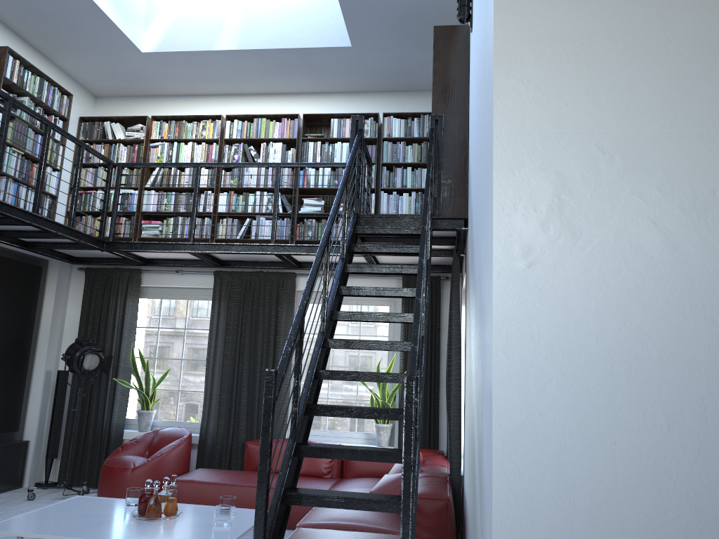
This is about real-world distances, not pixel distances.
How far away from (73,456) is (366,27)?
540 centimetres

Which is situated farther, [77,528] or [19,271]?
[19,271]

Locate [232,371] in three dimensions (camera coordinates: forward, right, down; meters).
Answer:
(6.69, -1.37, 1.37)

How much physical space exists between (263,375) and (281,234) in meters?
1.52

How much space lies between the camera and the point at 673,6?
212 cm

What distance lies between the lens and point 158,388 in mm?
6988

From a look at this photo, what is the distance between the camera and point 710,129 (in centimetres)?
202

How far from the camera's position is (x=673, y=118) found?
204 centimetres

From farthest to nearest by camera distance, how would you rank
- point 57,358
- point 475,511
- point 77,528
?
1. point 57,358
2. point 77,528
3. point 475,511

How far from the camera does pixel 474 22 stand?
411 centimetres

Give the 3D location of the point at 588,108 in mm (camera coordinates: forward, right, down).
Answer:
(2088, 767, -457)

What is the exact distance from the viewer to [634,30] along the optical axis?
2122 mm

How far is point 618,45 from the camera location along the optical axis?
2.12m

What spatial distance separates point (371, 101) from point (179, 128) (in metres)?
2.23

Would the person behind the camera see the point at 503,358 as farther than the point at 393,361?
No

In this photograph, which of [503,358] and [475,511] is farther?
[475,511]

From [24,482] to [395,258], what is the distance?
4568 mm

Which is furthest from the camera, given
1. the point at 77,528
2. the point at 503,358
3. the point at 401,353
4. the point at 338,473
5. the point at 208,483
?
the point at 401,353

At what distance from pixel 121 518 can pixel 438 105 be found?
3902mm

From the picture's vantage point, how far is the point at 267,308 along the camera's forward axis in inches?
266

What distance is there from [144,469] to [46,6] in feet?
14.3

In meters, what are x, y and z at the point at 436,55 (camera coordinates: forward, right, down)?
(5.02, 0.62, -1.52)

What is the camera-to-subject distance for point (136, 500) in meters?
4.89
